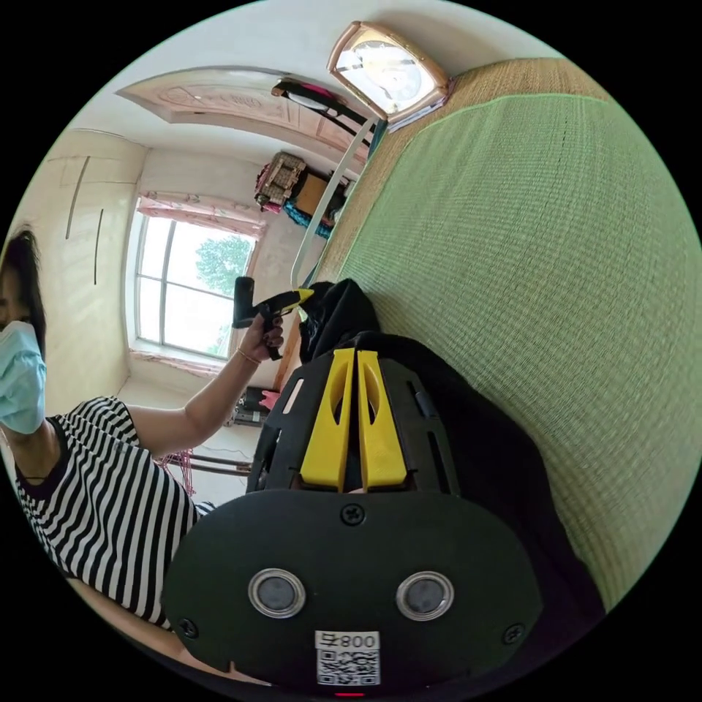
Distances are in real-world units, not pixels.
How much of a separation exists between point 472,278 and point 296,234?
9.879 feet

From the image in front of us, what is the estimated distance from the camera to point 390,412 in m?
0.080

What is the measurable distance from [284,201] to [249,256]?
119.6 centimetres

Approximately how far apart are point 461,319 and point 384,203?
0.390 m

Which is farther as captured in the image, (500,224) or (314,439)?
(500,224)

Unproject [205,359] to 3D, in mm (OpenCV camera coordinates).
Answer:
(-2732, -2, 3258)

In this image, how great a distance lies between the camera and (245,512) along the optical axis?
0.042 m

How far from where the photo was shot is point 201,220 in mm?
1899

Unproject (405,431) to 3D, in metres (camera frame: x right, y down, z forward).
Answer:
(0.020, 0.027, 0.072)

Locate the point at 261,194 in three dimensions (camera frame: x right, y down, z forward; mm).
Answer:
(-909, -1642, 1537)

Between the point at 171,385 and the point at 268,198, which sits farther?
the point at 171,385

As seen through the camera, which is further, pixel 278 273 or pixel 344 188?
pixel 278 273

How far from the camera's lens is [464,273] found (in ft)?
0.656

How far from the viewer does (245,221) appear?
2156 millimetres

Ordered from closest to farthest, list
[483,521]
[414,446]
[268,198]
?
[483,521]
[414,446]
[268,198]

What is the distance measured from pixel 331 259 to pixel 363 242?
0.224 m

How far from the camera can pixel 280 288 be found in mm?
2915

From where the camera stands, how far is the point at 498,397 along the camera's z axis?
5.83 inches

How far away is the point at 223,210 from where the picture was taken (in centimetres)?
193.1

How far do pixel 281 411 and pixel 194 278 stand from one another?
365.7 centimetres

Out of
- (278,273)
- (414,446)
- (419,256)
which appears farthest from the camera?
(278,273)

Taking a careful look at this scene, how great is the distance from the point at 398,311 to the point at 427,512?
0.916 ft

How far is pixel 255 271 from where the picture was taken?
8.788 ft
